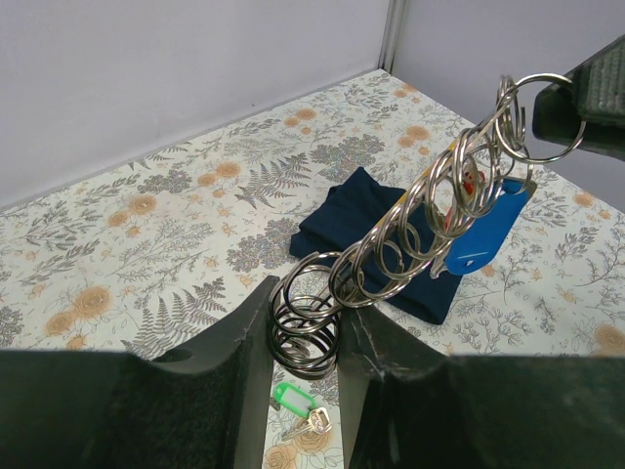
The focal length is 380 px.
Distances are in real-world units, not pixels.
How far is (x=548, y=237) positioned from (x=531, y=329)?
172mm

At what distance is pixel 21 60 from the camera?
486mm

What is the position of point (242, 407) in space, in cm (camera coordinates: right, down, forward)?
(-1.3, 3.1, 6.9)

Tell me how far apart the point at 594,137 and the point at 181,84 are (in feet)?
2.177

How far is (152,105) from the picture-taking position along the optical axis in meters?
0.631

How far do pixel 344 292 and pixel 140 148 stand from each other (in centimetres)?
65.0

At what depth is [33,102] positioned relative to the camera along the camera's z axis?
0.523 meters

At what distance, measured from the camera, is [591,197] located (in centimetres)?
63.0

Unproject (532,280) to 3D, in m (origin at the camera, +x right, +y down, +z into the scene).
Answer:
(0.300, 0.057, 0.519)

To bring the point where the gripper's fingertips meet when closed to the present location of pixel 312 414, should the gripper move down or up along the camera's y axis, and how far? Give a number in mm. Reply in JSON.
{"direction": "down", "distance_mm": 166}

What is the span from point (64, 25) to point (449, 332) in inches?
24.81

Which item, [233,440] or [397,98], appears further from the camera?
[397,98]

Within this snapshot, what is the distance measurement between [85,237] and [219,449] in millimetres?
568

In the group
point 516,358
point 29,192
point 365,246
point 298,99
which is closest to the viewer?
point 516,358

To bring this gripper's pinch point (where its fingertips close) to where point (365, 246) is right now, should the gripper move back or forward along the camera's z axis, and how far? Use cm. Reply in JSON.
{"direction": "back", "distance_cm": 4.3}

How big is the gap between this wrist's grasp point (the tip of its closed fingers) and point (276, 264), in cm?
37.5

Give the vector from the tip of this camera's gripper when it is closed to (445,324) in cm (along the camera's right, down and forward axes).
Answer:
(16.7, 8.8, 32.3)

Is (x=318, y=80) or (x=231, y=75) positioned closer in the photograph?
(x=231, y=75)

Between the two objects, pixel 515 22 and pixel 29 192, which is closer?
pixel 29 192

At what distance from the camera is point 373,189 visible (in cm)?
55.2

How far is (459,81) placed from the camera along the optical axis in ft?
2.596

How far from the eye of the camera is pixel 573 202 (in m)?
0.622

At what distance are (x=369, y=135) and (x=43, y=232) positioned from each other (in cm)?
55.6

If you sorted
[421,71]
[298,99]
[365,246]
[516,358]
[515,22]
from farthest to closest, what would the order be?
[421,71]
[298,99]
[515,22]
[365,246]
[516,358]

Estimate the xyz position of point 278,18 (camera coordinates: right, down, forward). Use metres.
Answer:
(-0.064, -0.395, 0.672)

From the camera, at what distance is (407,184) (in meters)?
0.634

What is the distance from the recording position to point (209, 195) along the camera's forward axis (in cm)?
59.9
